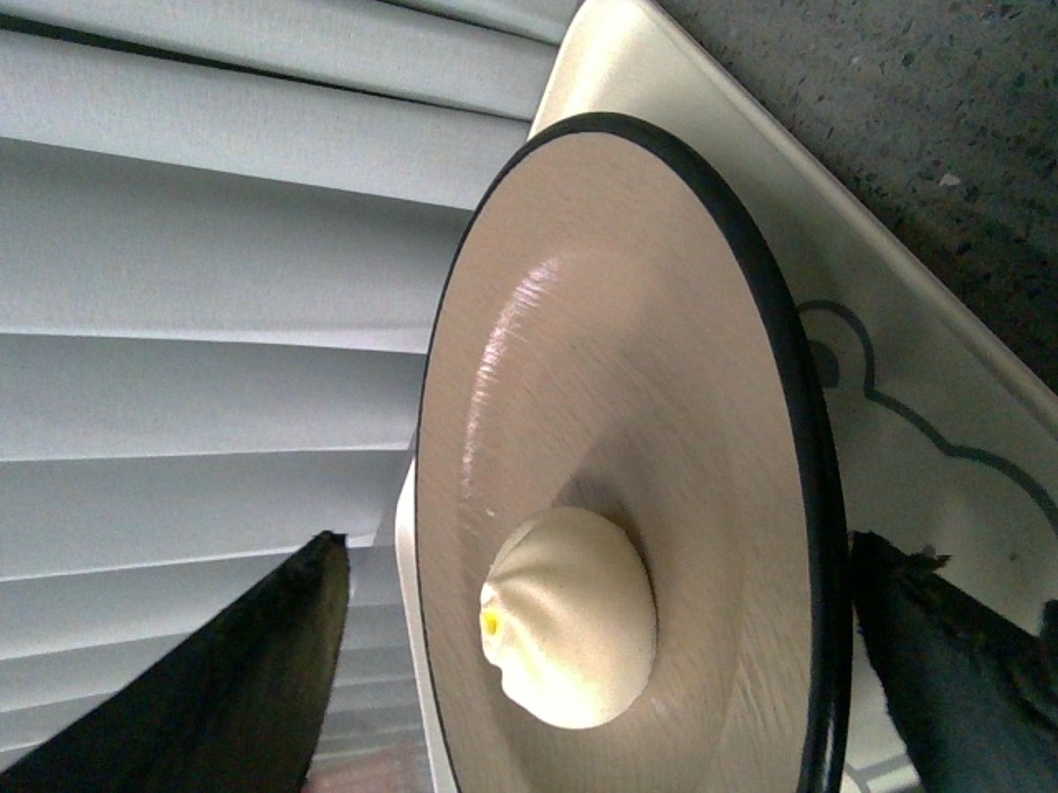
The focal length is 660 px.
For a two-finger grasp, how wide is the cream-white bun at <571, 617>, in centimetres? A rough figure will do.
5

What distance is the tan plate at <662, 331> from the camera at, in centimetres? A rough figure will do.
17

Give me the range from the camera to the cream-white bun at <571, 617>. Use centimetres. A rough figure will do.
16

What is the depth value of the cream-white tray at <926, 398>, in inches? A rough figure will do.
5

